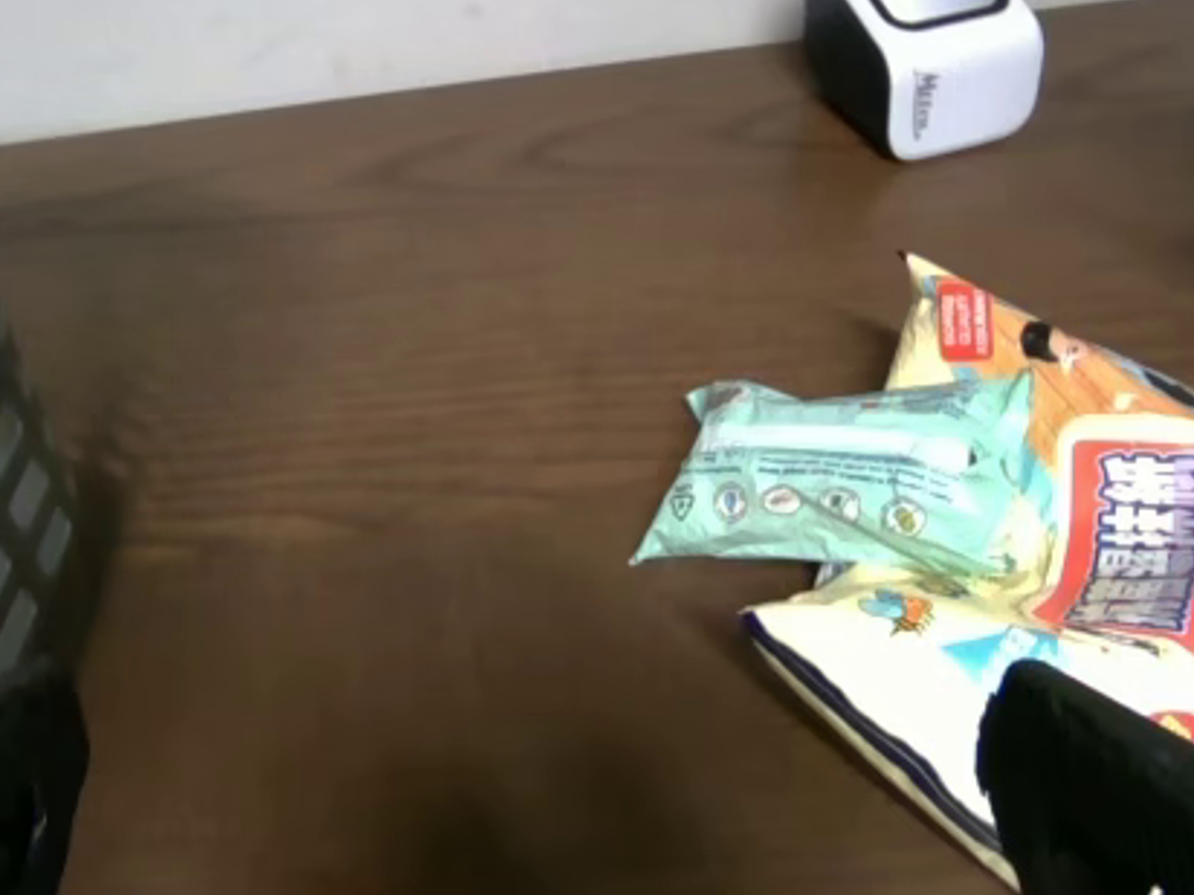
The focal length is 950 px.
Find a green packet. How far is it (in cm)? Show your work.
Location: (870, 479)
Edge pixels: (679, 473), (1024, 473)
Span in the image = 1024 − 679 = 345 px
Actual span ≈ 10.3 cm
Distance from the camera = focal length × actual span / span in the image = 950 × 10.3 / 345 = 28.4 cm
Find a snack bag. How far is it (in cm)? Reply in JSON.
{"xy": [1134, 595], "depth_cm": 25.8}
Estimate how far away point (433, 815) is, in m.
0.272
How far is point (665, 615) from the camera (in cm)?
31.3
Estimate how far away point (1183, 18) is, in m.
0.578
